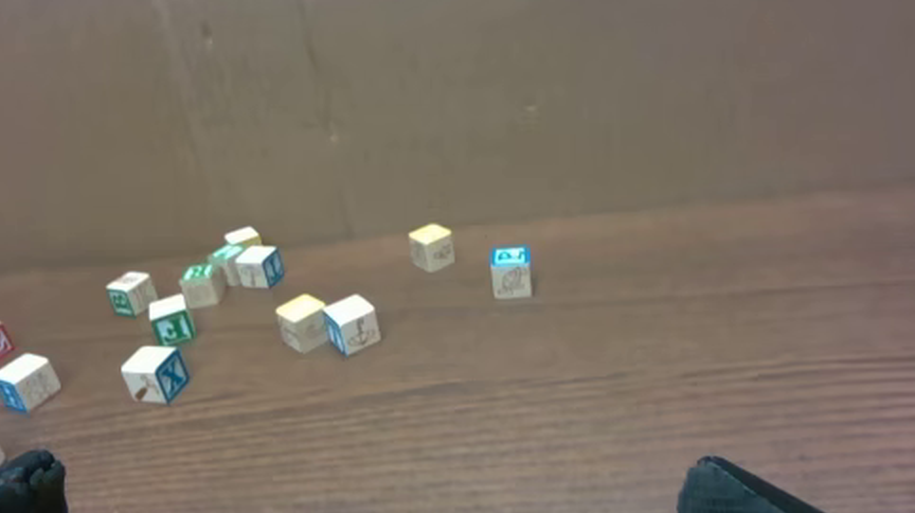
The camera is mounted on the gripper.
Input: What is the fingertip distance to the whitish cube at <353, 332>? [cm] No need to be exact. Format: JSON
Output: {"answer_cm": 36}
